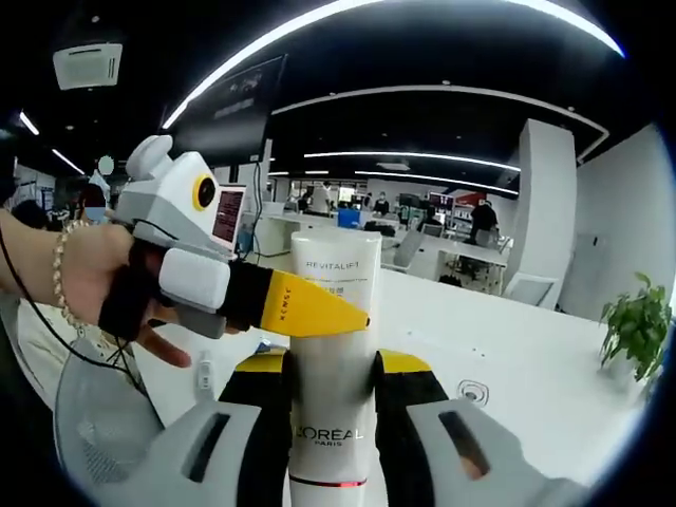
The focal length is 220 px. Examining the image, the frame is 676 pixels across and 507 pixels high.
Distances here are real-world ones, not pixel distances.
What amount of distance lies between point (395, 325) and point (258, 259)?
3.400m

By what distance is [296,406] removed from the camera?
0.305 feet

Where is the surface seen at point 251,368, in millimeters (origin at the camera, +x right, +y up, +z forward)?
(-36, -49, 83)

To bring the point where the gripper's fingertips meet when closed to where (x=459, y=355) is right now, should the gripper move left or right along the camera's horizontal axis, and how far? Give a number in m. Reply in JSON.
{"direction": "right", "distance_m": 0.316}

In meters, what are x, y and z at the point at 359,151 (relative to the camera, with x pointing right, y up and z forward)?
(0.601, 2.502, 5.018)

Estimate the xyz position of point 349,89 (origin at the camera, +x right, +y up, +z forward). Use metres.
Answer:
(0.199, 2.318, 2.511)

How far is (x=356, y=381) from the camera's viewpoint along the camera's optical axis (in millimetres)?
96

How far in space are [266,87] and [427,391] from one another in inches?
28.14

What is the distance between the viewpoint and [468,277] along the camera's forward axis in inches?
137.59

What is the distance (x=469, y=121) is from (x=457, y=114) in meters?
0.278

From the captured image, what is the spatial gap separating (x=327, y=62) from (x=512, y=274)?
345.4cm

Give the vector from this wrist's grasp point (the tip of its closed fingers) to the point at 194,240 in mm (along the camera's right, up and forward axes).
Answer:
(-113, 66, 12)

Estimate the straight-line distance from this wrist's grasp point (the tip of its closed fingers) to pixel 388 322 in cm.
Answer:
56.3

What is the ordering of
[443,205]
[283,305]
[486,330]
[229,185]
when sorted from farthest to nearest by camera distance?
[443,205] > [229,185] > [486,330] > [283,305]

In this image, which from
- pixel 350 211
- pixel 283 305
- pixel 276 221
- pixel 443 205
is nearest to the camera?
pixel 283 305

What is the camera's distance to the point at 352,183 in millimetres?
5538

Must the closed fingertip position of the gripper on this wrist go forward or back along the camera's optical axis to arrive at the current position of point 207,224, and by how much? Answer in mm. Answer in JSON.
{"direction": "forward", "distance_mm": 24}

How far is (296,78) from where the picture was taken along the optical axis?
91.68 inches

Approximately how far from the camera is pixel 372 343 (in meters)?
0.103

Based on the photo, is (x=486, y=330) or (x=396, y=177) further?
(x=396, y=177)

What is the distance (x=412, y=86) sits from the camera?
2.112m

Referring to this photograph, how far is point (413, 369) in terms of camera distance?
8.6cm

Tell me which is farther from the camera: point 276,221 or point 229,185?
point 276,221

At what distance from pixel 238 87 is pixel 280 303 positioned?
2.578ft

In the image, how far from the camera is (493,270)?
3328mm

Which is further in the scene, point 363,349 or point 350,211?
point 350,211

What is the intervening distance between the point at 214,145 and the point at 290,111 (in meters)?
3.664
